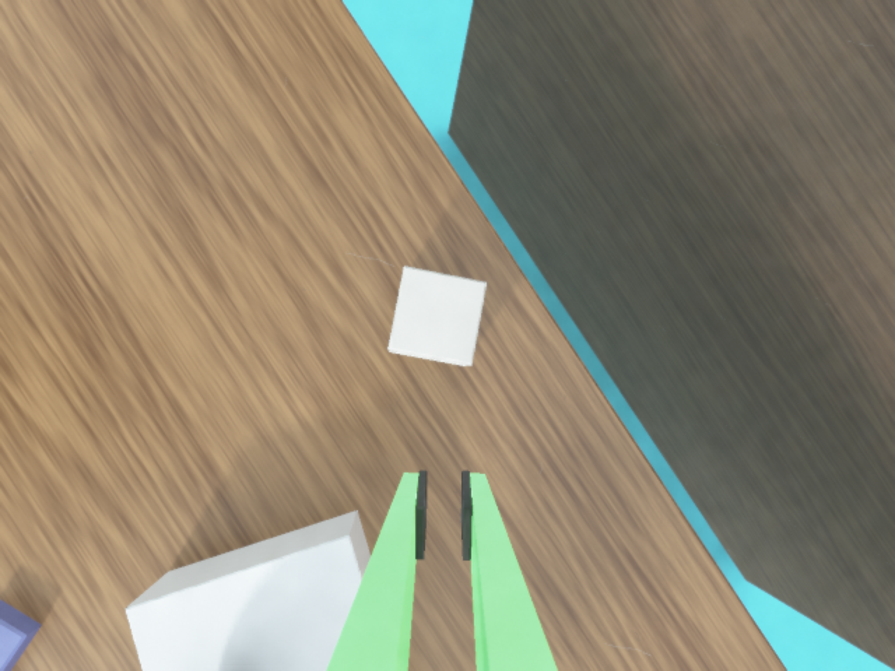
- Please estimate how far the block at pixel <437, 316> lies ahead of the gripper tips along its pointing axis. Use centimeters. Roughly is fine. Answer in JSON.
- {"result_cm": 21}
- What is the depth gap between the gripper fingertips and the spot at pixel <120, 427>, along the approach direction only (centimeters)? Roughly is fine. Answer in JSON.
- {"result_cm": 22}
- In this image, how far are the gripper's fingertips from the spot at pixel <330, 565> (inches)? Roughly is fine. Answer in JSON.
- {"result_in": 8}
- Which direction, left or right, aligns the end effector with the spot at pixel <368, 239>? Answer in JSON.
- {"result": "left"}
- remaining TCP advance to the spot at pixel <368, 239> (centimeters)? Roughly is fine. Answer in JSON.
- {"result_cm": 27}
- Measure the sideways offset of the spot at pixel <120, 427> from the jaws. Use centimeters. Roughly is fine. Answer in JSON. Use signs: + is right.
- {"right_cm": -19}
